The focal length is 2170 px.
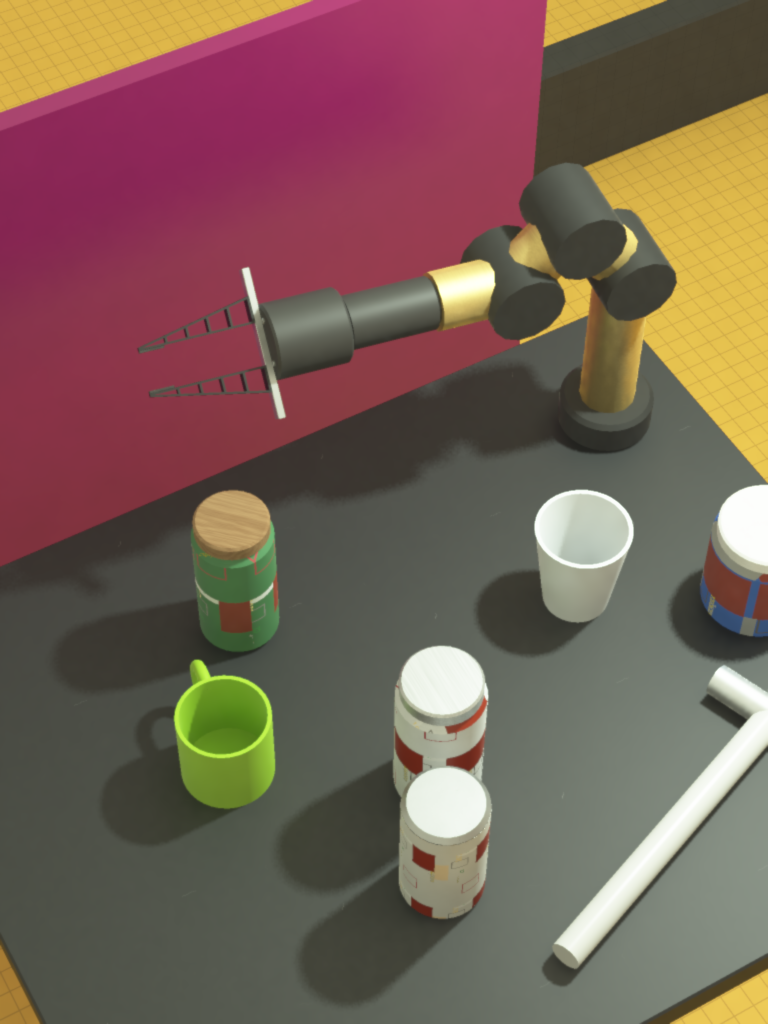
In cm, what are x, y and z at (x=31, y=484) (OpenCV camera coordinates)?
(-33.5, -2.6, 205.9)

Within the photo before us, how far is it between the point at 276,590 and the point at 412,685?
20.6 centimetres

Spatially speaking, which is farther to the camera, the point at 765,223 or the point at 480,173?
the point at 765,223

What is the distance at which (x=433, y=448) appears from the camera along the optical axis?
6.349 ft

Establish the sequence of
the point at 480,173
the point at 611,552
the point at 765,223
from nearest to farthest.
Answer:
1. the point at 611,552
2. the point at 480,173
3. the point at 765,223

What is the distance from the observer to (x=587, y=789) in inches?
67.74

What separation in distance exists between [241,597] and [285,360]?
19.6cm

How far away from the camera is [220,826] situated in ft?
5.572

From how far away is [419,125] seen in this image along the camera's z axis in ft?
6.488

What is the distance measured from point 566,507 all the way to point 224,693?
32.5cm

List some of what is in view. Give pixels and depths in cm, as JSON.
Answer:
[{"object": "can", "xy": [444, 841], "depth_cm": 155.5}, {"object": "mug", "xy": [223, 731], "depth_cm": 174.7}]

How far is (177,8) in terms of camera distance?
3468mm

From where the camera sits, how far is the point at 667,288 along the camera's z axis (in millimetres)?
1792

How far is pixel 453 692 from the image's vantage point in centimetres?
160.5

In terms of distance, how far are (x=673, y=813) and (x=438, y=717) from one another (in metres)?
0.220

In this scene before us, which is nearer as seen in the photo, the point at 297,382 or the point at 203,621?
the point at 203,621

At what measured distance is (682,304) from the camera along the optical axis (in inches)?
121.08

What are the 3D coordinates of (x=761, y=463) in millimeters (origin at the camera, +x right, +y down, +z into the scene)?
(505, -65, 2897)
